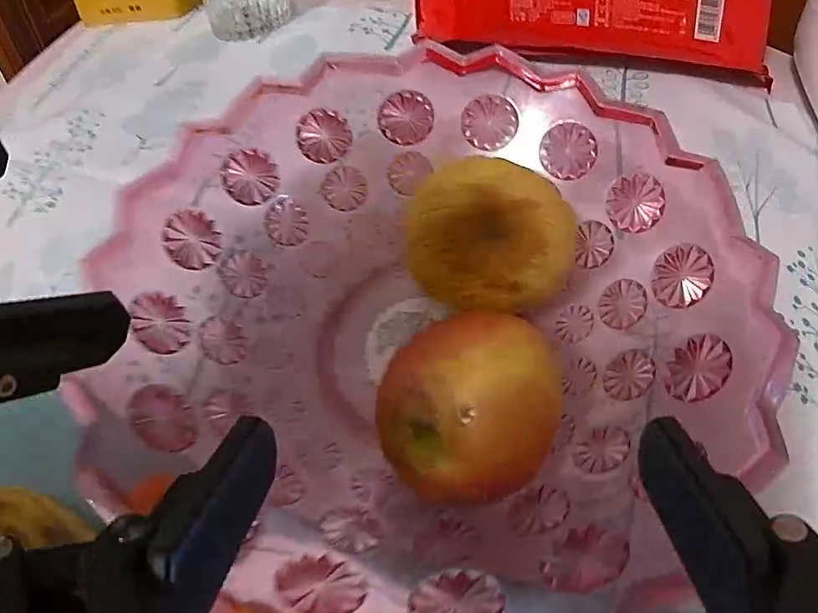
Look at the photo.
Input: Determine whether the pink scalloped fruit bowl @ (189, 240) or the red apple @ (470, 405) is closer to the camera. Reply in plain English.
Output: When the pink scalloped fruit bowl @ (189, 240) and the red apple @ (470, 405) are compared by distance to the camera, the closer is the red apple.
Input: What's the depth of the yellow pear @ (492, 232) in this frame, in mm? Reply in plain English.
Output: The z-distance from the camera to the yellow pear @ (492, 232) is 201 millimetres.
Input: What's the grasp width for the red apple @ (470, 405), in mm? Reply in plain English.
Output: The real width of the red apple @ (470, 405) is roughly 61 millimetres.
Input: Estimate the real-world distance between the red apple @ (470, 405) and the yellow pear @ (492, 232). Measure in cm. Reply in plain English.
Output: A string stretched from the red apple @ (470, 405) to the yellow pear @ (492, 232) would measure 7.6 centimetres.
